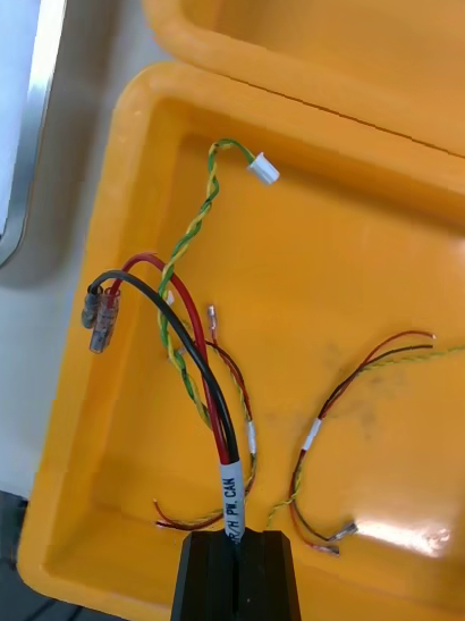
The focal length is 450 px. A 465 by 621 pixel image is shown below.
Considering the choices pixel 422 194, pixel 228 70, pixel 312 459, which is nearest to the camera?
pixel 228 70

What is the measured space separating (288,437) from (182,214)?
0.163 meters

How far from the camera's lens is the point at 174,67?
19.8 centimetres

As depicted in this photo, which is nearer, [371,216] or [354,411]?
[371,216]

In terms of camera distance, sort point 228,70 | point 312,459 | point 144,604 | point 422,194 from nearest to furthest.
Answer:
point 228,70 → point 422,194 → point 144,604 → point 312,459

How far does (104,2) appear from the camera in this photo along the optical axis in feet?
0.840

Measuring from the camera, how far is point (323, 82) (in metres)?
0.198

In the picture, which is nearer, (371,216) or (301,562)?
(371,216)

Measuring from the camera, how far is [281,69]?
19.9 cm

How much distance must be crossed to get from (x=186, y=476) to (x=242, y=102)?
24.2cm

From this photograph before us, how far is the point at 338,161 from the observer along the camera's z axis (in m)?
0.221

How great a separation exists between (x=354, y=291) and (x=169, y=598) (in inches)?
8.84

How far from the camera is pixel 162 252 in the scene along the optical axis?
28.1cm

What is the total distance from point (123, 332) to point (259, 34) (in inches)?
7.50

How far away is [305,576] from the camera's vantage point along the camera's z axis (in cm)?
31.9

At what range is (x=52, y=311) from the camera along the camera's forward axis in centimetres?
29.8

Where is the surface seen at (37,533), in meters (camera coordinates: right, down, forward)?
(-0.113, 0.130, 0.256)

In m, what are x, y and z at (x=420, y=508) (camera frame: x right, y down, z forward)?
(0.134, 0.141, 0.311)

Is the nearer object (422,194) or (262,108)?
(262,108)

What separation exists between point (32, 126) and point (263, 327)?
17.3 centimetres

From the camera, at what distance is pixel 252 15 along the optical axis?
0.825ft

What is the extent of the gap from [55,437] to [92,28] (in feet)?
0.757

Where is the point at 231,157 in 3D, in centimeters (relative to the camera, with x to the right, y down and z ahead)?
(0.0, -9.0, 26.7)
